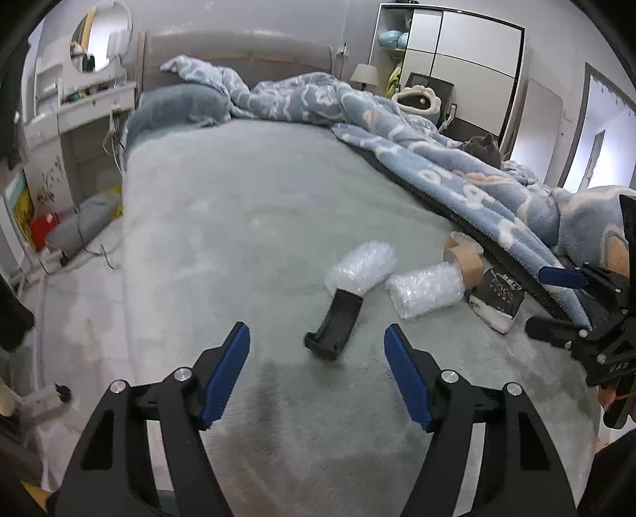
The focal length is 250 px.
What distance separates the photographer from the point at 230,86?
83.5cm

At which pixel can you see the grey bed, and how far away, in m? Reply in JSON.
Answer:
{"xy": [247, 223], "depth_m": 0.254}

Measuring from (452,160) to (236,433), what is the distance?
485 millimetres

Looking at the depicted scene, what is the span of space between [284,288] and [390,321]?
3.37 inches

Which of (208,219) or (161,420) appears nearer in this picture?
(161,420)

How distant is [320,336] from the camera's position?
0.487 feet

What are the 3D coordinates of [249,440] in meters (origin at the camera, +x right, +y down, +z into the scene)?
(-0.036, 0.096, 0.105)

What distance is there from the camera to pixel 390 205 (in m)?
0.33

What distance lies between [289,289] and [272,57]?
1.82 m

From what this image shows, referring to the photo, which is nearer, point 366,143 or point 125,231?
point 125,231

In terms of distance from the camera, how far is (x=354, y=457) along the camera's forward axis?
3.93 inches

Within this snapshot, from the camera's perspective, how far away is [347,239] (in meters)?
0.25

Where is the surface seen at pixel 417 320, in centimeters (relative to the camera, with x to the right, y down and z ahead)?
(8.1, 4.5, 18.0)

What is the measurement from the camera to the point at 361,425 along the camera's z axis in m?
0.12

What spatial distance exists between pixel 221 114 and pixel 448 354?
0.94 metres

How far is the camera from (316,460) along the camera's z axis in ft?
0.32

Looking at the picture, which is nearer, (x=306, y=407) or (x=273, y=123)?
(x=306, y=407)

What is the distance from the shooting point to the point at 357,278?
0.17 m
